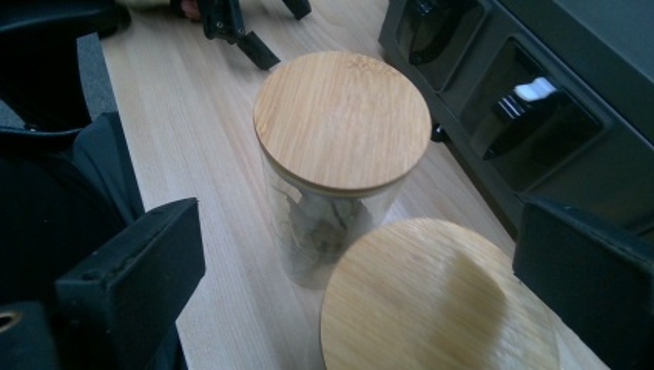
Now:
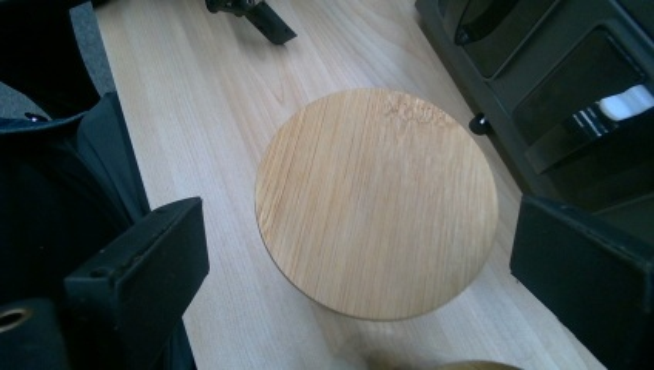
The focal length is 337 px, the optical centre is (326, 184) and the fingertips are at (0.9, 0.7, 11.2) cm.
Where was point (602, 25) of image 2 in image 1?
[512, 37]
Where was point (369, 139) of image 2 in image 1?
[337, 80]
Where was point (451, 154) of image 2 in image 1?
[396, 92]
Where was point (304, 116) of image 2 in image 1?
[289, 67]
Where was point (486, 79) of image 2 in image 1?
[437, 91]
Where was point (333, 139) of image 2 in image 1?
[311, 80]
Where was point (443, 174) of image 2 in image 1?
[391, 103]
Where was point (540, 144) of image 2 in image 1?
[479, 131]
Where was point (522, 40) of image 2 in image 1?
[460, 56]
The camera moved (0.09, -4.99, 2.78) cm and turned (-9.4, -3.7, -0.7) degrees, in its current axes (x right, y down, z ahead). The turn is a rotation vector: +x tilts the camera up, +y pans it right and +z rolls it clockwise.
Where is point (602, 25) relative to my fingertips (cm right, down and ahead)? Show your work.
Match in image 1: (512, 37)
Lens distortion: small
With the camera's turn undone = (512, 37) rotated by (9.4, 3.7, 0.7) degrees = (564, -40)
Shift in y = -40 − 25 = -65 px
Pixels from centre = -40 − 184 = -224 px
Depth = (focal length × move down − pixels from centre × move ahead) ÷ shift = (337 × (-4.99) − (-224) × 2.78) ÷ (-65) = (-1681.63 − (-622.72)) ÷ (-65) = -1058.91 ÷ (-65) = 16.3 cm
Right of the camera ≈ 13.5 cm
Down from the camera ≈ -7.8 cm
Offset = (right, down, depth) − fingertips = (13.5, -7.8, 16.3) − (0.9, 0.7, 11.2) = (12.6, -8.5, 5.1) cm
Between the fingers? no
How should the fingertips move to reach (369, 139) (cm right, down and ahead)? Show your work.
Match in image 1: (337, 80)
Lens distortion: small
With the camera's turn undone = (337, 80) rotated by (9.4, 3.7, 0.7) degrees = (362, 15)
Shift in y = 15 − 139 = -124 px
Pixels from centre = 15 − 184 = -169 px
Depth = (focal length × move down − pixels from centre × move ahead) ÷ shift = (337 × (-4.99) − (-169) × 2.78) ÷ (-124) = (-1681.63 − (-469.82)) ÷ (-124) = -1211.81 ÷ (-124) = 9.8 cm
Right of the camera = (x − centre x) × depth ÷ focal length = (369 − 326) × 9.8 ÷ 337 = 1.3 cm
Down from the camera = (y − centre y) × depth ÷ focal length = (139 − 184) × 9.8 ÷ 337 = -1.3 cm
Offset = (right, down, depth) − fingertips = (1.3, -1.3, 9.8) − (0.9, 0.7, 11.2) = (0.4, -2.0, -1.4) cm
Between the fingers? no
